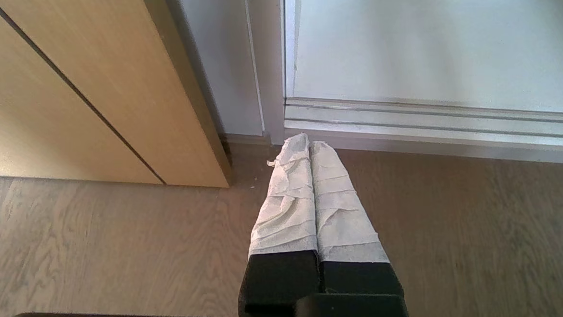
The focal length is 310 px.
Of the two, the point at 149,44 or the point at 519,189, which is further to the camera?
the point at 519,189

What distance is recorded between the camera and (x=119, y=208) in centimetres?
72.4

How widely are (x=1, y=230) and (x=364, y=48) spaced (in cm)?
99.9

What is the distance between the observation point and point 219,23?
448 millimetres

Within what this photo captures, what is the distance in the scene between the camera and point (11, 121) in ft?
1.615

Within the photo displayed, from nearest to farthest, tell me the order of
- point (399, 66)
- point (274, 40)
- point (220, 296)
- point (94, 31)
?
1. point (94, 31)
2. point (274, 40)
3. point (220, 296)
4. point (399, 66)

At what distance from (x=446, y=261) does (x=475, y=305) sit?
0.311 ft

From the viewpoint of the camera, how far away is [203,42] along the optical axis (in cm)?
47.8

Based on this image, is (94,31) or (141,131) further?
(141,131)

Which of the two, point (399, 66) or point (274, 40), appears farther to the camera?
point (399, 66)

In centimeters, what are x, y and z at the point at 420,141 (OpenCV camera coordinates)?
(33.4, -4.0, 75.4)

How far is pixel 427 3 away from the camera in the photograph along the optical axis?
0.928 meters

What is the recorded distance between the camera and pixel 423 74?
81.4 centimetres

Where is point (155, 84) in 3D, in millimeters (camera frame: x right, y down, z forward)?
(-156, -92, 390)

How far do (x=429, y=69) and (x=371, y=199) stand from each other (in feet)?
1.247

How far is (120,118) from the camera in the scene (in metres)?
0.467

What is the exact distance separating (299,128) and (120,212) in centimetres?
46.0

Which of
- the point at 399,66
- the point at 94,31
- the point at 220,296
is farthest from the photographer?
the point at 399,66

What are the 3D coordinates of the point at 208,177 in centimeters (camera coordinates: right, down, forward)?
(-15.5, 4.1, 67.1)

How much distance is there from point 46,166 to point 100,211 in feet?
0.484

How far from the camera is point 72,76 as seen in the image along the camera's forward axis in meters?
0.384

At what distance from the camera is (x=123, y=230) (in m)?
0.701

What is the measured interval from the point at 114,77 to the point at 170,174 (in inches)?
12.28
